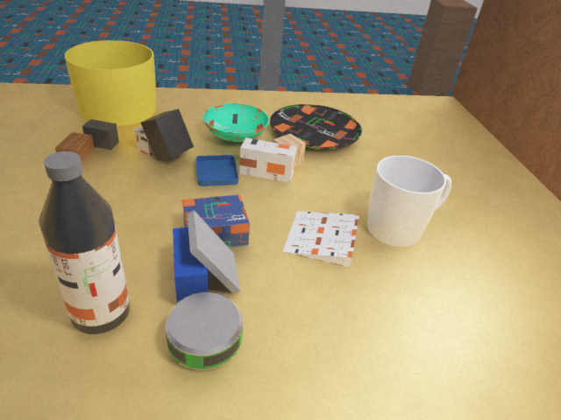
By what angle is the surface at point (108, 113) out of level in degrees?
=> 87 degrees
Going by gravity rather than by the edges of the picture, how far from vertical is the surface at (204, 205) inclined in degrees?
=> 90 degrees
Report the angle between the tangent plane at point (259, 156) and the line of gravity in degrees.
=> 0 degrees
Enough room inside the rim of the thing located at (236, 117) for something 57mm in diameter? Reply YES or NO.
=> YES
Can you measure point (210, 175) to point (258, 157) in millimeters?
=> 90mm
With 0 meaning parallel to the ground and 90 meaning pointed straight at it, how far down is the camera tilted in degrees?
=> 38 degrees
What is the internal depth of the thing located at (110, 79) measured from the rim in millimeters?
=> 111mm
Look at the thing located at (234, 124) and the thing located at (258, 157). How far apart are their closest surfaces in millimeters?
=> 42mm
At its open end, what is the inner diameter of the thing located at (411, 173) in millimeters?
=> 94mm
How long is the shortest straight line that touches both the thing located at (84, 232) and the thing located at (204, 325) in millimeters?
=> 56mm
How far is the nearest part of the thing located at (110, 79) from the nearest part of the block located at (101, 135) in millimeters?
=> 48mm
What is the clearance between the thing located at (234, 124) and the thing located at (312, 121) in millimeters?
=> 17mm
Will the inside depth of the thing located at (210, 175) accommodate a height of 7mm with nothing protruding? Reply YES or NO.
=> YES
